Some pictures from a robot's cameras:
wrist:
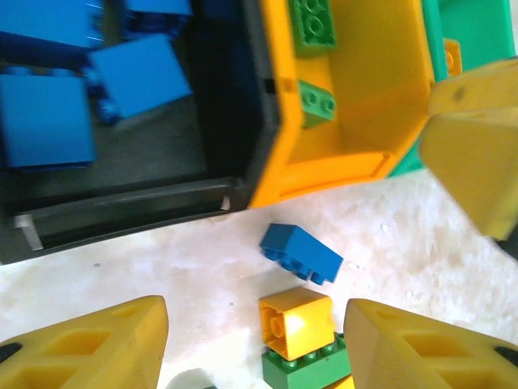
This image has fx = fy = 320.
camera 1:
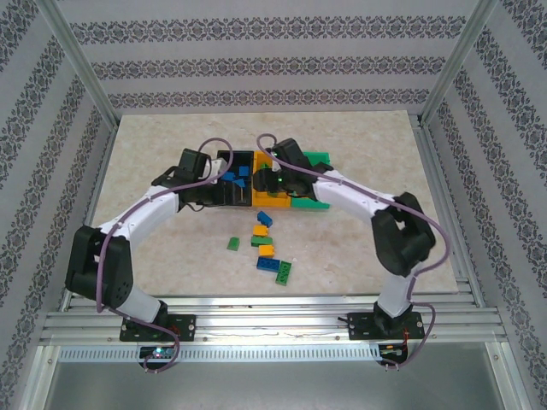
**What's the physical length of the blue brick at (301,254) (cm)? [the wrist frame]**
5.7

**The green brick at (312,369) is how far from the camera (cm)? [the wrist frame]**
20.6

